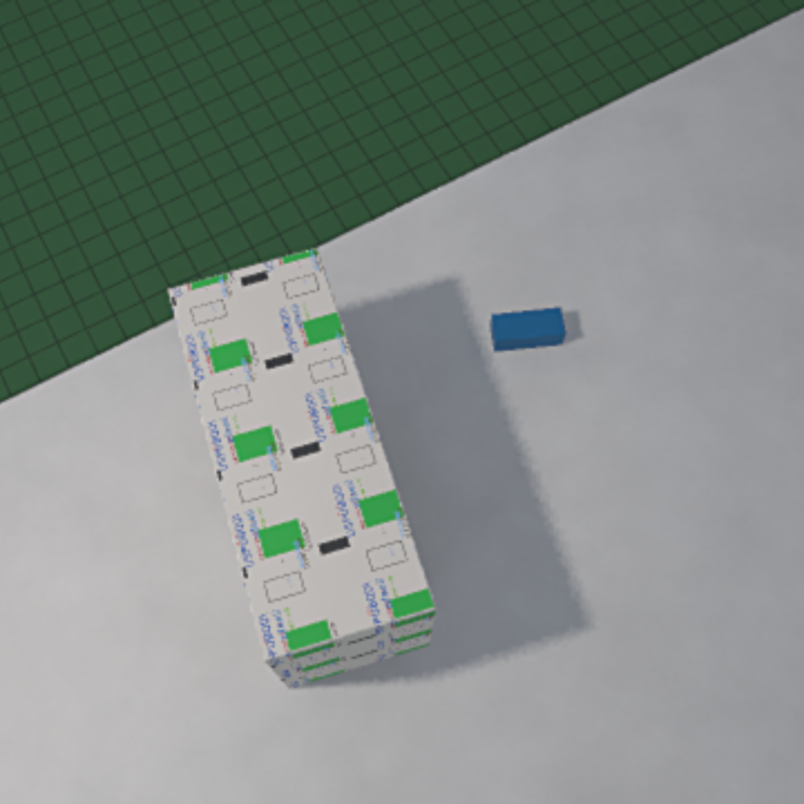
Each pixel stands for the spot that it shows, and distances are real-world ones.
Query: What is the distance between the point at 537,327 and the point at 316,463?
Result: 237 millimetres
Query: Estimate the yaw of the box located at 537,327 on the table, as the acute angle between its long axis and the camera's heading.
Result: 82°
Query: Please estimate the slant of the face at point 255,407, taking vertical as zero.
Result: 90°
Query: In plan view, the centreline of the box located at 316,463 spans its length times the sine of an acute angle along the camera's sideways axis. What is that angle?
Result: 19°
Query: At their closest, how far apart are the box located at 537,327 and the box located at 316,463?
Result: 114 millimetres
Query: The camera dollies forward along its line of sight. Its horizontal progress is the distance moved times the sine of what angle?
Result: 22°
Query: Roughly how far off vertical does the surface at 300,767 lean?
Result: 90°
